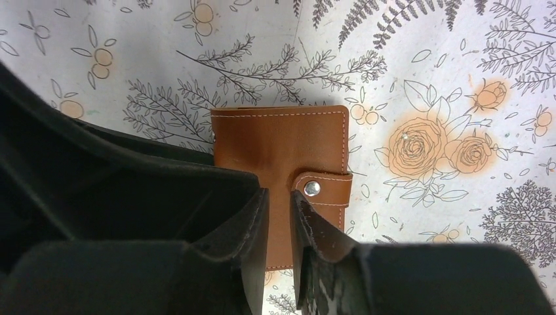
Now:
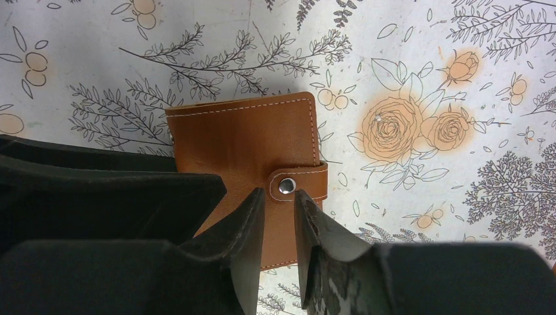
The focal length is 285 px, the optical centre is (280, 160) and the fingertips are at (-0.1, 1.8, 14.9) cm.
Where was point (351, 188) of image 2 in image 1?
[373, 200]
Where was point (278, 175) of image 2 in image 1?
[305, 177]
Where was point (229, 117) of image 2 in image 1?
[267, 121]
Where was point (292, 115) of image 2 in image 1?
[325, 126]
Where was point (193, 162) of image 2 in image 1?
[230, 160]
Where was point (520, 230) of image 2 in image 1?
[534, 259]
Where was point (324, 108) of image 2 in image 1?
[355, 122]
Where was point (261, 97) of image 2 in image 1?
[299, 106]
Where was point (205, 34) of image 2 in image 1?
[254, 45]
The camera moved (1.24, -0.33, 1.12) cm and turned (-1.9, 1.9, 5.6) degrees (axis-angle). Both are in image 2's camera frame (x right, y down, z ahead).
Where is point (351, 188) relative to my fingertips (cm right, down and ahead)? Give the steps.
Match in image 1: (373, 200)
Lens distortion: small
Corrected for the turn = (373, 200) rotated by (1.9, -1.9, -5.6) degrees = (365, 181)
Parallax in x = 365 - 351 = 14 px
Pixels from centre = 365 - 280 = 85 px
Depth = (focal length * move right - pixels from centre * move ahead) / parallax = (285 * 1.24 - 85 * 1.12) / 14 = (353.4 - 95.2) / 14 = 258.2 / 14 = 18.4 cm
Right of the camera = (x - centre x) * depth / focal length = (351 - 280) * 18.4 / 285 = 4.6 cm
Down from the camera = (y - centre y) * depth / focal length = (188 - 160) * 18.4 / 285 = 1.8 cm
Offset = (right, down, depth) - fingertips = (4.6, 1.8, 18.4) - (-0.1, 1.8, 14.9) = (4.7, 0.0, 3.5) cm
Between the fingers? no
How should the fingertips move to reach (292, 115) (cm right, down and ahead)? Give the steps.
Match in image 1: (325, 126)
Lens distortion: small
Corrected for the turn = (325, 126) rotated by (1.9, -1.9, -5.6) degrees = (312, 113)
Parallax in x = 312 - 292 = 20 px
Pixels from centre = 312 - 280 = 32 px
Depth = (focal length * move right - pixels from centre * move ahead) / parallax = (285 * 1.24 - 32 * 1.12) / 20 = (353.4 - 35.84) / 20 = 317.56 / 20 = 15.9 cm
Right of the camera = (x - centre x) * depth / focal length = (292 - 280) * 15.9 / 285 = 0.7 cm
Down from the camera = (y - centre y) * depth / focal length = (115 - 160) * 15.9 / 285 = -2.5 cm
Offset = (right, down, depth) - fingertips = (0.7, -2.5, 15.9) - (-0.1, 1.8, 14.9) = (0.8, -4.3, 1.0) cm
Between the fingers? no
